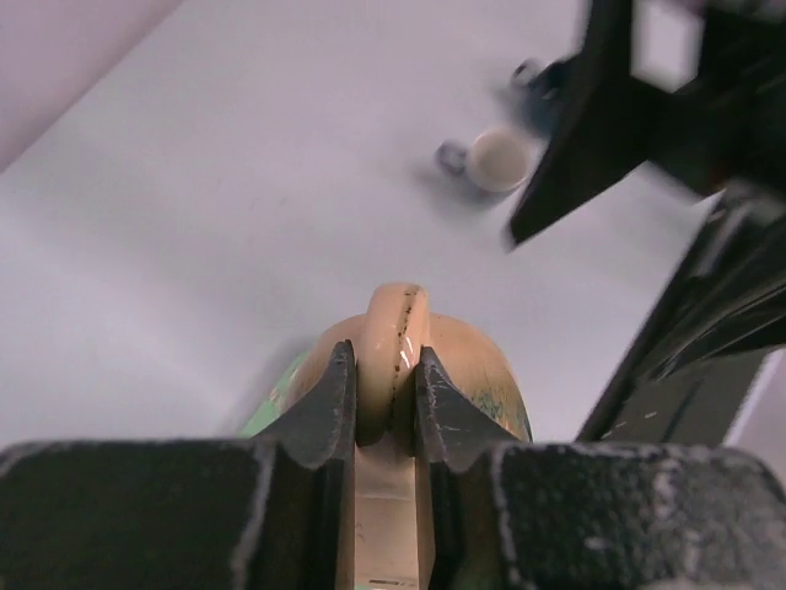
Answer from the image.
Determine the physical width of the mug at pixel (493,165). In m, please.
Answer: 0.063 metres
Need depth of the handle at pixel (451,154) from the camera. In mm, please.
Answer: 577 millimetres
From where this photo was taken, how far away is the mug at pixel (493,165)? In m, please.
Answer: 0.510 metres
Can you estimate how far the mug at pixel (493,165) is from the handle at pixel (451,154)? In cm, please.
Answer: 8.3 centimetres
